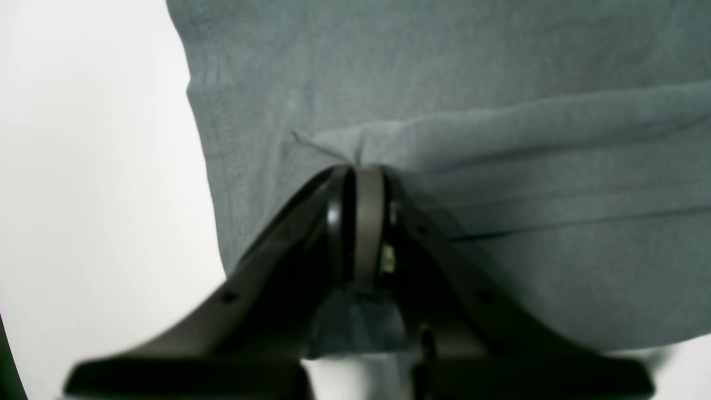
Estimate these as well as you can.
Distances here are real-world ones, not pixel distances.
(1) Checking: how far is the spot at (568, 215) from the spot at (483, 286)? Round it.
Solution: 8 centimetres
(2) What's the depth of the spot at (220, 45) in this frame? Round it.
Solution: 14 centimetres
(3) Compared with the spot at (154, 86), is the spot at (483, 286) closer to the camera?
Solution: yep
(4) Need depth of the spot at (568, 215) from the camera. Round it.
Solution: 12 centimetres
(5) Give the depth of the spot at (551, 83) relative to the camera. Round it.
Solution: 12 centimetres
(6) How far is the spot at (378, 90) located from the spot at (154, 86)? Round it.
Solution: 11 centimetres
